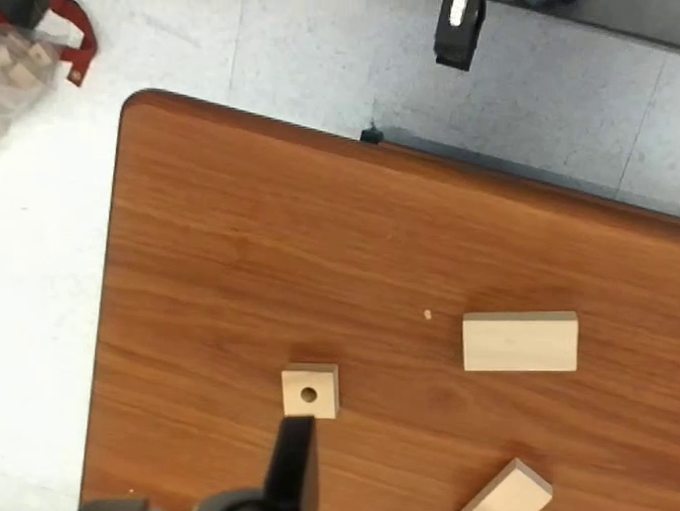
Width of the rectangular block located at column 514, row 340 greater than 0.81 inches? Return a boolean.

True

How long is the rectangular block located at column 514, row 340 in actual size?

Approximately 2.3 inches.

